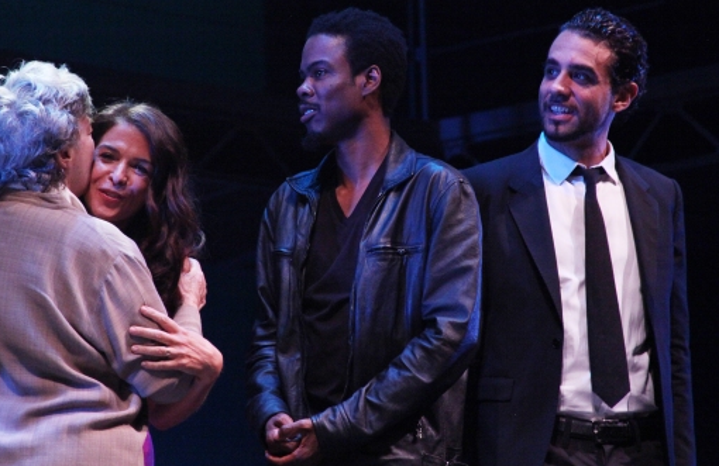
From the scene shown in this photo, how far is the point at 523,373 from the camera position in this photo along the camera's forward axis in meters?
5.84

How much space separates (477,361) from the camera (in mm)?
6042

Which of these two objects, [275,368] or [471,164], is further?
[471,164]

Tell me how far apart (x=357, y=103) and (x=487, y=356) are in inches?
31.2

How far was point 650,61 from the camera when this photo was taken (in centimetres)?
1327

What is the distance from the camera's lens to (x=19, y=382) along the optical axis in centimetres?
449

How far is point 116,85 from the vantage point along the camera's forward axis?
11153 mm

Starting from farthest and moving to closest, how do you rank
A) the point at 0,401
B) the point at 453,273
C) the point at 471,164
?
1. the point at 471,164
2. the point at 453,273
3. the point at 0,401

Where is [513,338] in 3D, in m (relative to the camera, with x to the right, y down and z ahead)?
(0.38, 0.26, 5.93)

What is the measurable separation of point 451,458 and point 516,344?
42cm

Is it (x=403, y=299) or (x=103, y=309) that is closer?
(x=103, y=309)

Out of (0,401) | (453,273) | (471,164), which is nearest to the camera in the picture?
(0,401)

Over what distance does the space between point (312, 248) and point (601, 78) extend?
99cm

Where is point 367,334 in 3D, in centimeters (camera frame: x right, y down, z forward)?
(2, 24, 571)

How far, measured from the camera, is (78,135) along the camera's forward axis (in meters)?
4.85

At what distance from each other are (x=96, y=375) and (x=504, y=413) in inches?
57.2

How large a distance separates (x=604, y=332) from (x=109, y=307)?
1625 millimetres

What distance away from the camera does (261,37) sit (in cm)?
1380

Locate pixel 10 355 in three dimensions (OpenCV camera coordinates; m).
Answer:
(-0.65, 0.23, 4.51)

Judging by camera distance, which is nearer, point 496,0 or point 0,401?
point 0,401

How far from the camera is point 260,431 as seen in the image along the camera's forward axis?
5.75m

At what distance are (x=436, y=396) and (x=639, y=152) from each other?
8290 mm

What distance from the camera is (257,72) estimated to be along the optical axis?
13721mm
